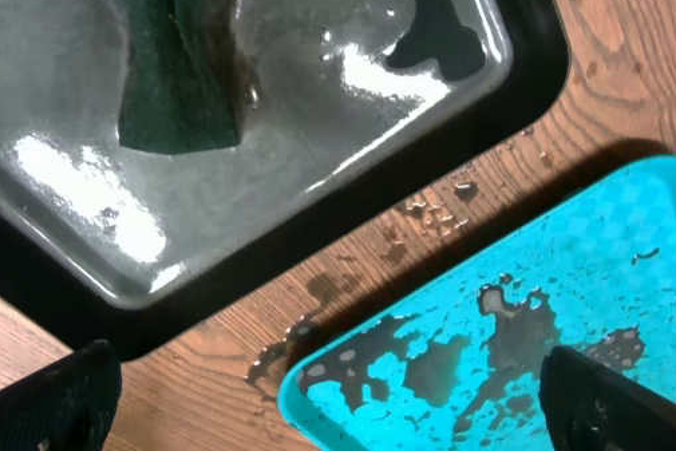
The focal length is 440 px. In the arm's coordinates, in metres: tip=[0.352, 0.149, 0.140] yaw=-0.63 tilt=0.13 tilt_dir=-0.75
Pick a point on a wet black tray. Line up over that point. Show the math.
Wet black tray: pixel (256, 157)
Where the gripper would land: (293, 151)
Error right in the image ≈ -0.018 m
Error up in the image ≈ -0.002 m
Image right, in the arm's axes = (cos(yaw), sin(yaw)) = (cos(-0.63), sin(-0.63)) = (0.808, -0.589)
Image up, in the arm's axes = (-sin(yaw), cos(yaw)) = (0.589, 0.808)
Move = error right × image right + error up × image up = -0.018 × (0.808, -0.589) + (-0.002) × (0.589, 0.808) = (-0.016, 0.009) m
New position = tip + move = (0.352, 0.149) + (-0.016, 0.009) = (0.336, 0.158) m
Distance to move = √((-0.016)² + 0.009²) = 0.018 m
Lined up before the move (within 0.02 m)? 0.018 < 0.02, so yes
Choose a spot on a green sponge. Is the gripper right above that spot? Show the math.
Green sponge: pixel (176, 83)
Where the gripper would land: (293, 151)
Error right in the image ≈ -0.046 m
Error up in the image ≈ 0.041 m
Image right, in the arm's axes = (cos(yaw), sin(yaw)) = (cos(-0.63), sin(-0.63)) = (0.808, -0.589)
Image up, in the arm's axes = (-sin(yaw), cos(yaw)) = (0.589, 0.808)
Move = error right × image right + error up × image up = -0.046 × (0.808, -0.589) + 0.041 × (0.589, 0.808) = (-0.013, 0.060) m
New position = tip + move = (0.352, 0.149) + (-0.013, 0.060) = (0.339, 0.209) m
Distance to move = √((-0.013)² + 0.060²) = 0.061 m
Lined up (within 0.02 m)? 0.061 ≥ 0.02, so no
